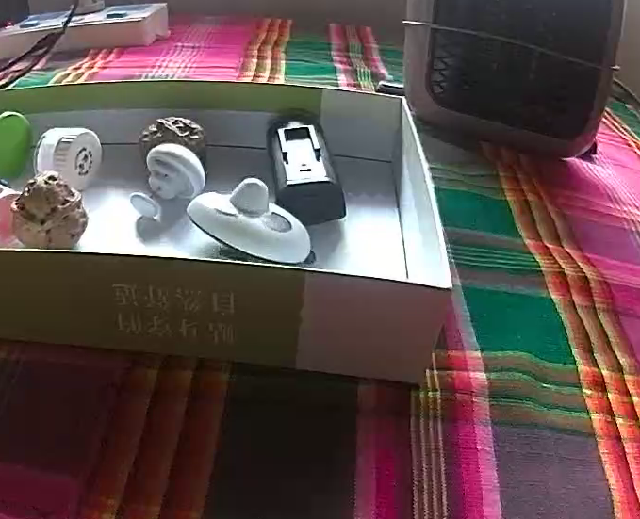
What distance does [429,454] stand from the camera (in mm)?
146

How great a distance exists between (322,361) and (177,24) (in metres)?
0.47

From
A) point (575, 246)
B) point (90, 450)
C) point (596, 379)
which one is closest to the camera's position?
point (90, 450)

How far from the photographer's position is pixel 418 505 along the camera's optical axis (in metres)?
0.13

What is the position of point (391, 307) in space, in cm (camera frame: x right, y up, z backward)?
(1.8, -1.2, -14.6)

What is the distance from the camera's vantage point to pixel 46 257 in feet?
0.47

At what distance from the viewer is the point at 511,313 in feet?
0.65

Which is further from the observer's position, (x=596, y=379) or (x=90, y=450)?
(x=596, y=379)

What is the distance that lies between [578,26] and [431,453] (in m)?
0.25

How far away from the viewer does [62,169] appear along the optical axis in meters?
0.22

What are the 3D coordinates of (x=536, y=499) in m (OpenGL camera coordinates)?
(0.060, -0.060, -0.138)

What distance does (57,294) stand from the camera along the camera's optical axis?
149 mm

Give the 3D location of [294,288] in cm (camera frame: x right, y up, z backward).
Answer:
(-0.6, -0.7, -14.5)

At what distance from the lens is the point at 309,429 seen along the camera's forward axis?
0.15 meters

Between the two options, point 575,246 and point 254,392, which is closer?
point 254,392

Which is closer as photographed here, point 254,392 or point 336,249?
point 254,392

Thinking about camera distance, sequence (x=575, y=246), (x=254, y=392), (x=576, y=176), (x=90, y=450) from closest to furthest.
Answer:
(x=90, y=450) → (x=254, y=392) → (x=575, y=246) → (x=576, y=176)

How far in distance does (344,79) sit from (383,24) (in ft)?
0.87

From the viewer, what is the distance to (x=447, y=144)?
0.31 metres

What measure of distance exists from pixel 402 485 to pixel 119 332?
0.09 m

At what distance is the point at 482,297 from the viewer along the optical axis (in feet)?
0.67

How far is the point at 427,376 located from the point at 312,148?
0.361 feet

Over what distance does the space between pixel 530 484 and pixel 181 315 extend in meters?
0.10
